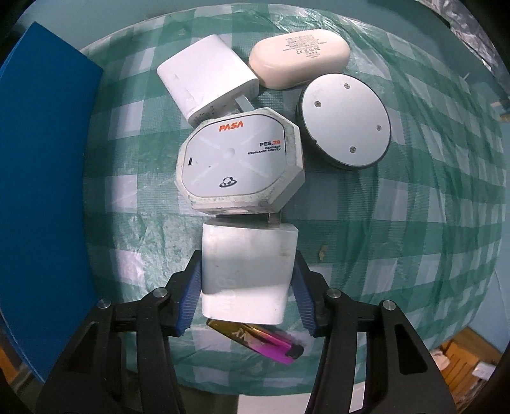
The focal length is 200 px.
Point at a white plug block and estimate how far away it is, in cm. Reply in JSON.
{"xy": [246, 274], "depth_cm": 9.7}
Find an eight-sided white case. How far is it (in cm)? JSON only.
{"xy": [238, 165], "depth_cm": 8.8}
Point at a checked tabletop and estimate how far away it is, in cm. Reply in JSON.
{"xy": [414, 223], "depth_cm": 11.6}
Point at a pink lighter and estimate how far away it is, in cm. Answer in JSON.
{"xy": [264, 342], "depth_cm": 12.2}
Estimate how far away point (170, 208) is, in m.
0.13
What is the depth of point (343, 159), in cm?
9.1
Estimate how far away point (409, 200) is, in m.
0.12
